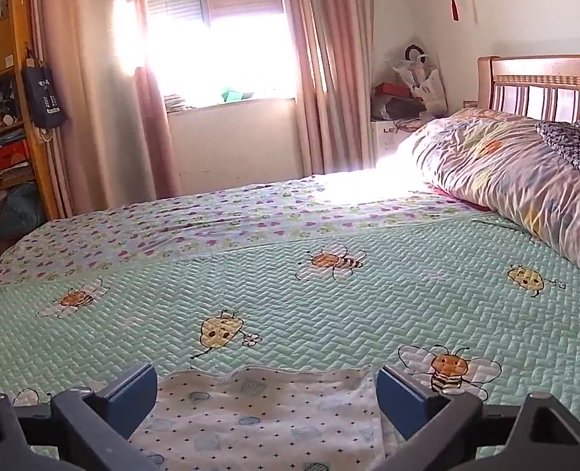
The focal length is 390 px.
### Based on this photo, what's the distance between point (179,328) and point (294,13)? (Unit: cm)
224.1

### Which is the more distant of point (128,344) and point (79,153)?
point (79,153)

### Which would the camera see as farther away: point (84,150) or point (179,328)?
point (84,150)

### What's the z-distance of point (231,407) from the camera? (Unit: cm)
43.8

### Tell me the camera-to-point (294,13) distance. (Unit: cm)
223.1

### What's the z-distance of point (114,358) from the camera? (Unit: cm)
56.6

